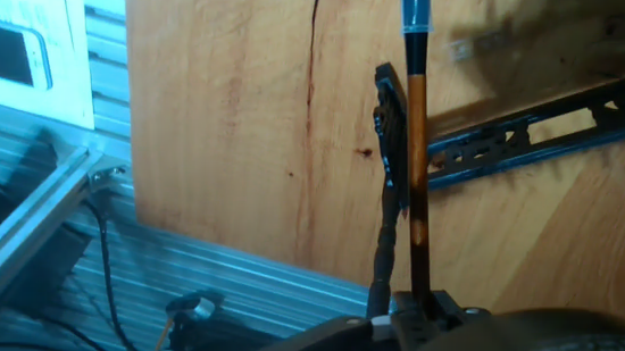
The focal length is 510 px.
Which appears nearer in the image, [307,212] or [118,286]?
[307,212]

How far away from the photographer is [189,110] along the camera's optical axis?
0.525m

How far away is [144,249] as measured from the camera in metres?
0.675

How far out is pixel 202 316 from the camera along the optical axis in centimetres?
68.0

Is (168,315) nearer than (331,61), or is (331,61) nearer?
(331,61)

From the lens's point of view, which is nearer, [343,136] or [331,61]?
[331,61]

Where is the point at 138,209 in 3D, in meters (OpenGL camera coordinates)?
(-0.209, -0.041, -0.629)

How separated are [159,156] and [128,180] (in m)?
0.060

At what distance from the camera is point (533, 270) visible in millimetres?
553

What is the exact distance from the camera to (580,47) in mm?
407

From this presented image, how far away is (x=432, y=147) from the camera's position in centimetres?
40.0

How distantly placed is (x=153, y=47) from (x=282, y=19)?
130 mm

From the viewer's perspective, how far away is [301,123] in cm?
50.6

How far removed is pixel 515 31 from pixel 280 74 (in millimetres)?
206

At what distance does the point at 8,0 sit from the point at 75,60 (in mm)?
75

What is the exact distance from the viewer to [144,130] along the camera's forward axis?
0.553 meters

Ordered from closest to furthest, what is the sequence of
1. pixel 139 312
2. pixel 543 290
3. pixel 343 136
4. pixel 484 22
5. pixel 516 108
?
pixel 484 22 → pixel 516 108 → pixel 343 136 → pixel 543 290 → pixel 139 312

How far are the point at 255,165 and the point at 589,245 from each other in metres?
0.357

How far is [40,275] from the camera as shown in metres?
0.734

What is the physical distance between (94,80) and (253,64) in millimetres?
173

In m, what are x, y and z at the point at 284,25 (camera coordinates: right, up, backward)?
(-0.024, 0.130, -0.450)

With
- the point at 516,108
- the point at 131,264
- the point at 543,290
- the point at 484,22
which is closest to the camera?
the point at 484,22

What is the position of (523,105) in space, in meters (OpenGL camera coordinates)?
(0.184, 0.062, -0.444)
